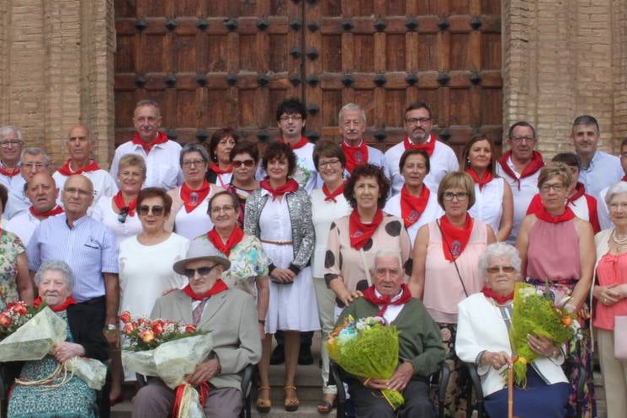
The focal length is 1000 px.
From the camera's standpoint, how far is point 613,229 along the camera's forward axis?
5760 mm

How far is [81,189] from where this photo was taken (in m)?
5.94

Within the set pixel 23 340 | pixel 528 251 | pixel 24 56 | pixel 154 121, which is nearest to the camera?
pixel 23 340

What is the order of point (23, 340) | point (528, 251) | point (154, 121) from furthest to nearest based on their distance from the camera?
point (154, 121), point (528, 251), point (23, 340)

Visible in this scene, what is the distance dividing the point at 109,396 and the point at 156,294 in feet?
2.83

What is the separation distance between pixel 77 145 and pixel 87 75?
109 inches

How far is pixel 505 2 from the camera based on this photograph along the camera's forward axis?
972 centimetres

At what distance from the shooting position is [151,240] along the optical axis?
5.97 meters

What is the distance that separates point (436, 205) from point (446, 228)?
64 centimetres

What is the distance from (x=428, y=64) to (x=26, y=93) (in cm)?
396

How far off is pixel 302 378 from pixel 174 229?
57.6 inches

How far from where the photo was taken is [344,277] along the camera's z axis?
19.6ft

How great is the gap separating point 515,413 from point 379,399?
0.72m

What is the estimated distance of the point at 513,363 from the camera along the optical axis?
206 inches

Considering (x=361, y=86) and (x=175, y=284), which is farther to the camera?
(x=361, y=86)

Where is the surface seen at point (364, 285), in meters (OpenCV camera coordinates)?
(0.30, 0.44, 5.77)

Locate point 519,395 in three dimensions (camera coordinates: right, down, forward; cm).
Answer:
(108, 98, 527)

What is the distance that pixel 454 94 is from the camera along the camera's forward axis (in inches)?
394

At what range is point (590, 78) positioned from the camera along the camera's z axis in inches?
380

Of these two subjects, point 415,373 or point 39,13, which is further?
point 39,13

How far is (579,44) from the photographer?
9693mm

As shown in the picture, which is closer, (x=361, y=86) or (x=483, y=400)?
(x=483, y=400)

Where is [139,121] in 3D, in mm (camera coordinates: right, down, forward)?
(-1325, -665, 7539)
